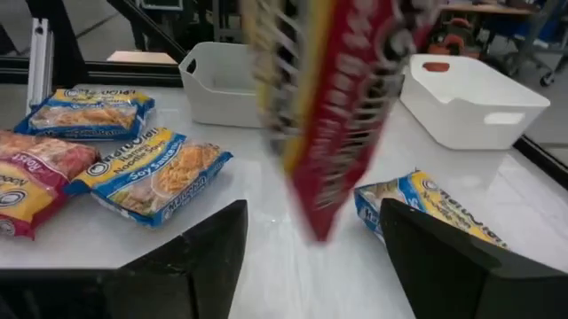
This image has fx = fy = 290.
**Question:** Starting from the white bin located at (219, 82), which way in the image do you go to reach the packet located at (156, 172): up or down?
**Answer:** Down.

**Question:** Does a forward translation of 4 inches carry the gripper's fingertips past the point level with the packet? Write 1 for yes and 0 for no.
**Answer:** 0

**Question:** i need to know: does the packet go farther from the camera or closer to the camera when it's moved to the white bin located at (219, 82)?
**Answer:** Farther.

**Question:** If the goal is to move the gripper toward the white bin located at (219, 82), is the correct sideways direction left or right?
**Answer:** Left.

